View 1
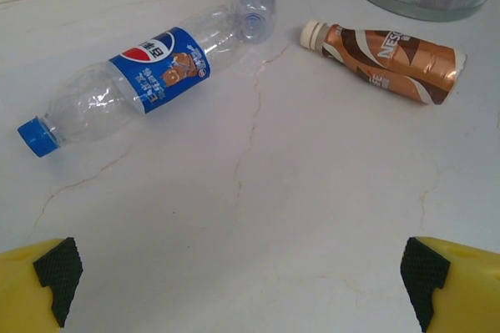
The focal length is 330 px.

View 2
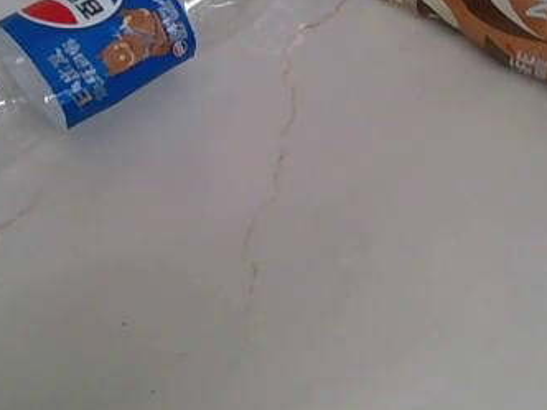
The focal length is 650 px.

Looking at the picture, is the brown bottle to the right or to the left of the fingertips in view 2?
Right.
